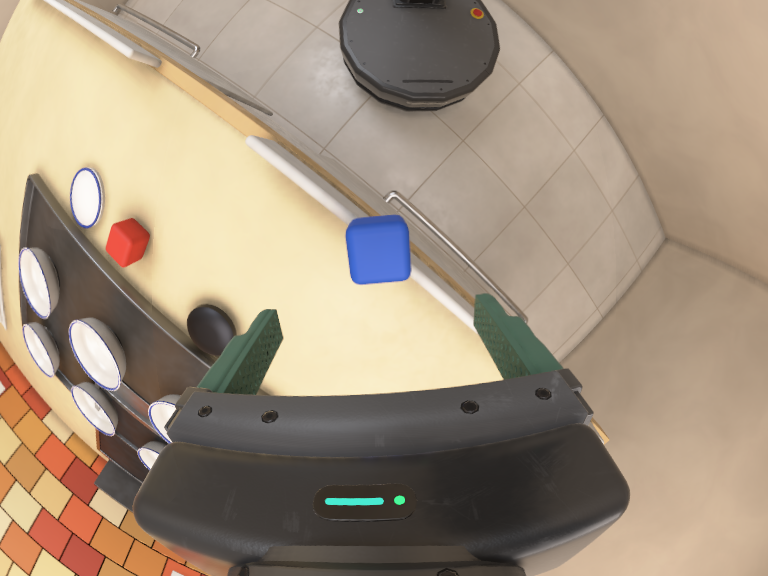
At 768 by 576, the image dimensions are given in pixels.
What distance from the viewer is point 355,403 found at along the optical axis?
7.1cm

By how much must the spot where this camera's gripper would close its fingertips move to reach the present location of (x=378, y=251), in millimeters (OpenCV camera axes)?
(0, -45, 62)

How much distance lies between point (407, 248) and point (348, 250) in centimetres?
4.6

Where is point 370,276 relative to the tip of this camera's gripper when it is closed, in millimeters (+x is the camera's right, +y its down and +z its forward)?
(-6, -26, 70)

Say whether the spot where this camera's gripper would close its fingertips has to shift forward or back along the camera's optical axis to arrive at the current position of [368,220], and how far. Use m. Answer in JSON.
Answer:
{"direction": "forward", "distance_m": 0.074}

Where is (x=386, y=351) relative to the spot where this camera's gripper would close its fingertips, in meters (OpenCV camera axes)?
(0.008, 0.071, 0.239)

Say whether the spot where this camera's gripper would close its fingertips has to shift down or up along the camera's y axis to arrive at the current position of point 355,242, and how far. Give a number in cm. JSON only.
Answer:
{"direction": "up", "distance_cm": 5.1}

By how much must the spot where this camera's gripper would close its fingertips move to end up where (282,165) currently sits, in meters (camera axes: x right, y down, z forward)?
(-0.088, -0.128, 0.080)

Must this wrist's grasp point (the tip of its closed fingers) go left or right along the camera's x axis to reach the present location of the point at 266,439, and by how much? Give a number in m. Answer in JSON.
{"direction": "left", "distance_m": 0.023}

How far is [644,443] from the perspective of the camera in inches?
31.44

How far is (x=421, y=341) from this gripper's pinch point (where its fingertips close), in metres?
0.247

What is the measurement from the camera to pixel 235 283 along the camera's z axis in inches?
14.11

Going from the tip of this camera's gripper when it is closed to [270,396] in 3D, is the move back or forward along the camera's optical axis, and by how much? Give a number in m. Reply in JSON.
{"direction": "back", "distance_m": 0.089}

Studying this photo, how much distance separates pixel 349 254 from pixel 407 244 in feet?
0.150

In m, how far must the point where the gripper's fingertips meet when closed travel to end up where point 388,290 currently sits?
0.205

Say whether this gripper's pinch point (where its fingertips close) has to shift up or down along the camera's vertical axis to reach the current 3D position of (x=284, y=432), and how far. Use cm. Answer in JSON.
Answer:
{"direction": "down", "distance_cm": 1.8}

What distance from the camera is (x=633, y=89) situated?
69.7cm

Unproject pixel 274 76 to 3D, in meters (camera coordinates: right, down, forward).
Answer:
(-0.453, -0.876, 0.949)

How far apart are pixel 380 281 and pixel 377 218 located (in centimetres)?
5.3

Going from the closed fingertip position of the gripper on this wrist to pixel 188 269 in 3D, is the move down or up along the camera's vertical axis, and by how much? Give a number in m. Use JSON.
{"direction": "up", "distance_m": 0.042}
